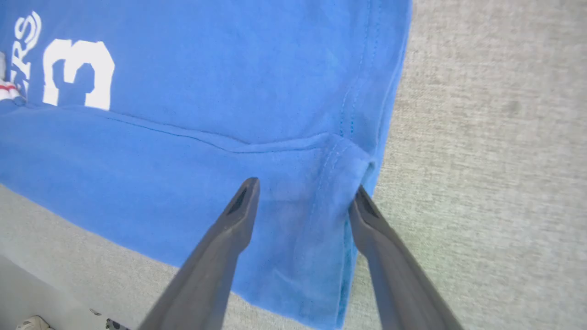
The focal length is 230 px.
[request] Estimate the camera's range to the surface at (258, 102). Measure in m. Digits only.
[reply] 0.12
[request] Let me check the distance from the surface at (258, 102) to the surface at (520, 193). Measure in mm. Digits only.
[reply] 126
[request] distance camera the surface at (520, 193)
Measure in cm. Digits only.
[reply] 9
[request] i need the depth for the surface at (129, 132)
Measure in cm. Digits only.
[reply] 15
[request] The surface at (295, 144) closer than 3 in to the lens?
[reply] no
